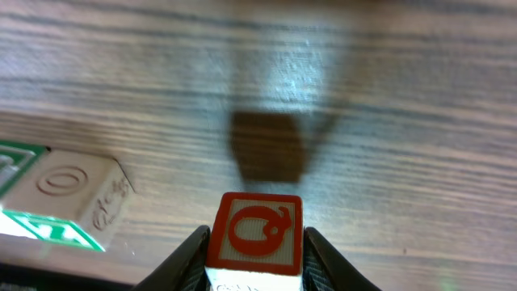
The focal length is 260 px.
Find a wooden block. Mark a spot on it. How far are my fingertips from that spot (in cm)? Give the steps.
Where the fingertips would meet: pixel (255, 240), depth ≈ 9.5 cm
Wooden block: pixel (254, 259), depth ≈ 7.8 cm
Forward = object depth − fingertip depth = 7.8 − 9.5 = -1.7 cm
Right of the fingertips ≈ 0.0 cm
Down from the fingertips ≈ 0.0 cm
Distance = √(forward² + right² + down²) = √((-1.7)² + 0.0² + 0.0²) = 1.7 cm
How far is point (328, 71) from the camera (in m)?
0.07
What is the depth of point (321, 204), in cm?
11.7
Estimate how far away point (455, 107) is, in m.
0.07
